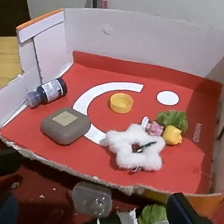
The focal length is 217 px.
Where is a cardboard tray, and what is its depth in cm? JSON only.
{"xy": [53, 163], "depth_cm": 17.6}
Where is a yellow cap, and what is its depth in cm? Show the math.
Position in the image: (121, 103)
Edge pixels: (108, 100), (132, 106)
Span in the image = √((132 − 108)² + (106 − 100)²) = 25 px
True span ≈ 3.1 cm
Depth = focal length × true span / span in the image = 217 × 3.1 / 25 = 26.9 cm
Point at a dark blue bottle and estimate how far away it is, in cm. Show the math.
Position in the image: (48, 91)
Edge pixels: (25, 102), (66, 85)
Span in the image = √((66 − 25)² + (102 − 85)²) = 44 px
True span ≈ 6.1 cm
Depth = focal length × true span / span in the image = 217 × 6.1 / 44 = 30.1 cm
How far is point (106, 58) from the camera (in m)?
0.34
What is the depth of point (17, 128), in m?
0.27
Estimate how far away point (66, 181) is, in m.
0.22
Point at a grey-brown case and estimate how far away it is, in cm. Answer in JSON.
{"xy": [66, 126], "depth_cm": 23.7}
